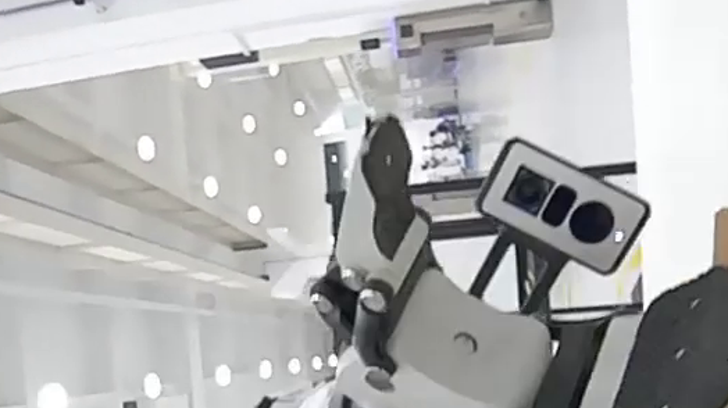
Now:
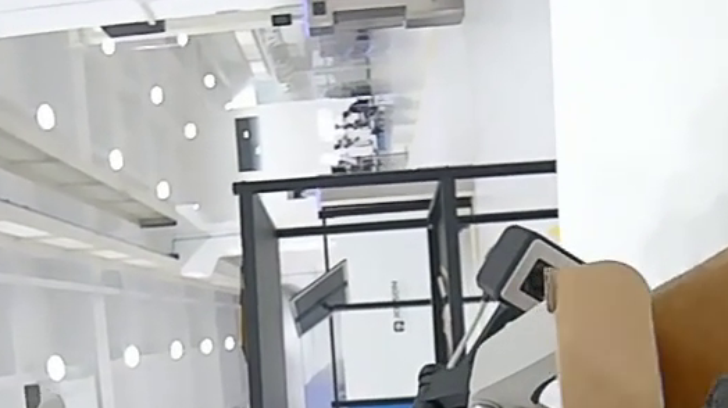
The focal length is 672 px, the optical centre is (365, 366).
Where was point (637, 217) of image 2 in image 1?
[717, 200]
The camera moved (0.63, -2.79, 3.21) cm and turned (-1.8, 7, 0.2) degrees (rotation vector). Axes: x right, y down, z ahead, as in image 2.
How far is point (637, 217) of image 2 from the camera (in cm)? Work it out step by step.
Match in image 1: (717, 200)
Lens distortion: too large to triangulate
Estimated depth ≈ 39.7 cm
